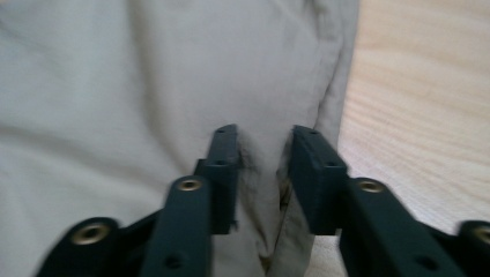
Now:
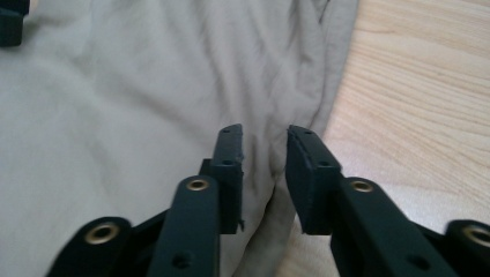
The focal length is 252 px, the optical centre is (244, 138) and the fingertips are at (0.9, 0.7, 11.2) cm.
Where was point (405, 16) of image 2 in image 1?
[392, 27]
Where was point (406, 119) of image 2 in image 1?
[394, 145]
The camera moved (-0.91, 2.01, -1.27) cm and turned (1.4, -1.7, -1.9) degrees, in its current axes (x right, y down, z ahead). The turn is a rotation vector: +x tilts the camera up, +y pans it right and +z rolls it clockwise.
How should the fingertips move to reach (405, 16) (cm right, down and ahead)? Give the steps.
Match in image 1: (392, 27)
Lens distortion: small
Without the rotation = (392, 27) rotated by (-1.4, 1.7, 1.9) degrees = (404, 37)
Shift in y = 37 - 16 = 21 px
Pixels from centre = 37 - 138 = -101 px
Depth = (focal length * move down - pixels from centre * move ahead) / shift = (252 * 2.01 - (-101) * (-1.27)) / 21 = (506.52 - 128.27) / 21 = 378.25 / 21 = 18.0 cm
Right of the camera = (x - centre x) * depth / focal length = (405 - 244) * 18.0 / 252 = 11.5 cm
Down from the camera = (y - centre y) * depth / focal length = (16 - 138) * 18.0 / 252 = -8.7 cm
Offset = (right, down, depth) - fingertips = (11.5, -8.7, 18.0) - (0.9, 0.7, 11.2) = (10.6, -9.4, 6.8) cm
Between the fingers? no
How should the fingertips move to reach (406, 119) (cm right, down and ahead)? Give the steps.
Match in image 1: (394, 145)
Lens distortion: small
Without the rotation = (394, 145) rotated by (-1.4, 1.7, 1.9) degrees = (404, 157)
Shift in y = 157 - 119 = 38 px
Pixels from centre = 157 - 138 = 19 px
Depth = (focal length * move down - pixels from centre * move ahead) / shift = (252 * 2.01 - 19 * (-1.27)) / 38 = (506.52 - (-24.13)) / 38 = 530.65 / 38 = 14.0 cm
Right of the camera = (x - centre x) * depth / focal length = (406 - 244) * 14.0 / 252 = 9.0 cm
Down from the camera = (y - centre y) * depth / focal length = (119 - 138) * 14.0 / 252 = -1.1 cm
Offset = (right, down, depth) - fingertips = (9.0, -1.1, 14.0) - (0.9, 0.7, 11.2) = (8.1, -1.8, 2.8) cm
Between the fingers? no
